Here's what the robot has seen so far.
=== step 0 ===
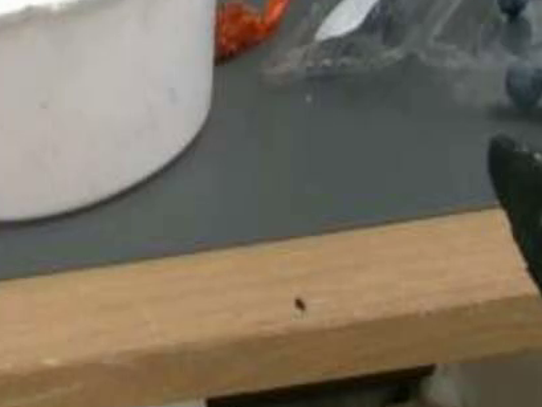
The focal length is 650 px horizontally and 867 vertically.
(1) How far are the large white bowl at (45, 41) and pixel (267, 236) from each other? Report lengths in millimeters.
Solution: 121 mm
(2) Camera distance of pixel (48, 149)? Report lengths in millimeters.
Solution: 303 mm
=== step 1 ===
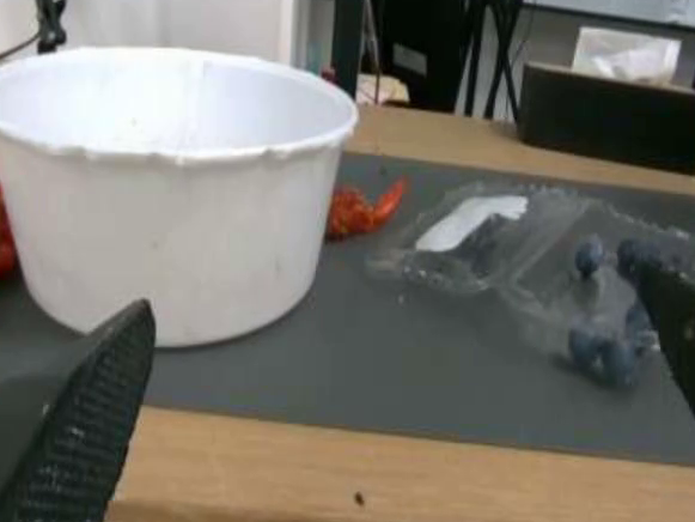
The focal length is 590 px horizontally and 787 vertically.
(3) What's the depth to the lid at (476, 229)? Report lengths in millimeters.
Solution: 425 mm
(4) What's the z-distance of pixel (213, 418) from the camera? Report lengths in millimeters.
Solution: 284 mm
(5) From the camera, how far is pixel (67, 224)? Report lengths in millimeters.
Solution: 287 mm
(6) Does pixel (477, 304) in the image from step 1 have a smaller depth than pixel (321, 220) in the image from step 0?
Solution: no
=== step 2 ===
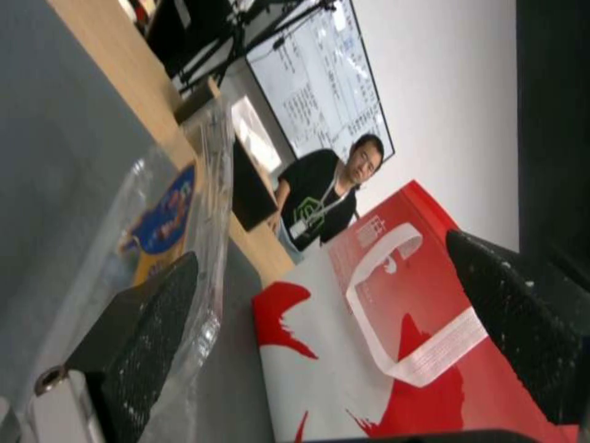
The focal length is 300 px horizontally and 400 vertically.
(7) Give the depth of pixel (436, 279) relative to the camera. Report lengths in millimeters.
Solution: 322 mm
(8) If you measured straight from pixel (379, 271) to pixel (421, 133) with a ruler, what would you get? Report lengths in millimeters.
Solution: 2937 mm
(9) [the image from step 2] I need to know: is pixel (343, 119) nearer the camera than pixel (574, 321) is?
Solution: no
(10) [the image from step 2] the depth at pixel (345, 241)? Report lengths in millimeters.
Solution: 436 mm
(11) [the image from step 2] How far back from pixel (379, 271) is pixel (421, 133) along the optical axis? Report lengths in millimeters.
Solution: 2604 mm
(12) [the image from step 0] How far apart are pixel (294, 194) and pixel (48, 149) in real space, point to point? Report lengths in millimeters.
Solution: 122 mm
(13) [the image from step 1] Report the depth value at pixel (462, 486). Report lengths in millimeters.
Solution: 265 mm
